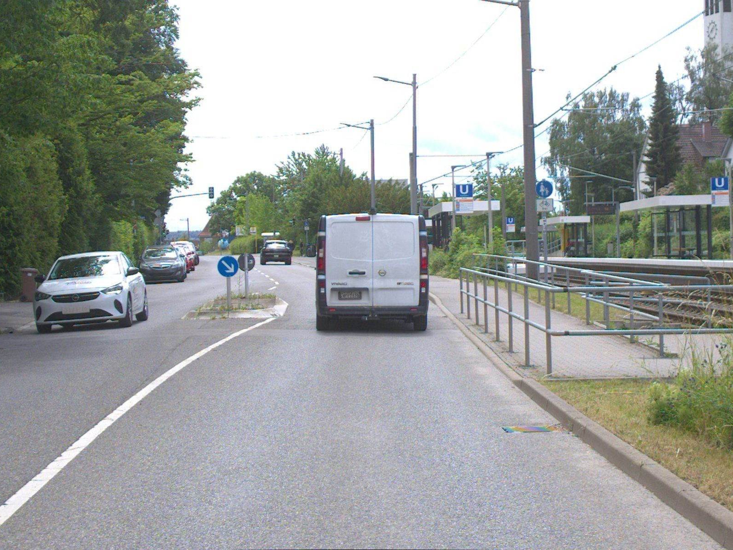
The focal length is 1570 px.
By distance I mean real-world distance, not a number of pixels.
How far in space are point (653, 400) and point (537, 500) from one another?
4996 mm

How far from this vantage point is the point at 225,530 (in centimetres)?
827

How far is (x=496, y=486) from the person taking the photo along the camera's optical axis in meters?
9.77

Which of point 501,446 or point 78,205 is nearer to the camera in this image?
point 501,446

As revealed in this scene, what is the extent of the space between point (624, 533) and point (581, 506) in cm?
78

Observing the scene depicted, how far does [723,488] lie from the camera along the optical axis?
29.2 ft

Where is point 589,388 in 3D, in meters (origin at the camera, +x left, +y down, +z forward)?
(-2.17, 1.10, 15.29)

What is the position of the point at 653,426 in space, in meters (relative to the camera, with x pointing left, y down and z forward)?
(-2.15, 1.12, 11.79)

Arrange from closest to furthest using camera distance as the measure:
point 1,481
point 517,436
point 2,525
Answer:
1. point 2,525
2. point 1,481
3. point 517,436

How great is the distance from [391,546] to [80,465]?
3.38 meters

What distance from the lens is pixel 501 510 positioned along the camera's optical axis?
8922mm

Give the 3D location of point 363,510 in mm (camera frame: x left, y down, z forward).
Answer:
(16, 1323, 8890)

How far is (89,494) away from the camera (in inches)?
364

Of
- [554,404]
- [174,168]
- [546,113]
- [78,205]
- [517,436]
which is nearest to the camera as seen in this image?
[517,436]

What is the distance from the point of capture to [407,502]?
30.4 feet

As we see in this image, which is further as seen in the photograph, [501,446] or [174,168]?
[174,168]

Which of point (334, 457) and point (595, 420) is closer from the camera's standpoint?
point (334, 457)

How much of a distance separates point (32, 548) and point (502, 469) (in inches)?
150

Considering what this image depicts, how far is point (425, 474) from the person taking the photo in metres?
10.3

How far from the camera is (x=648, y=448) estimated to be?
10.6m

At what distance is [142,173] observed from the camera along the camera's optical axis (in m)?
71.0

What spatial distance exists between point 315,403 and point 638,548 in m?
6.98

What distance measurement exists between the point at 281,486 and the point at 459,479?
127cm
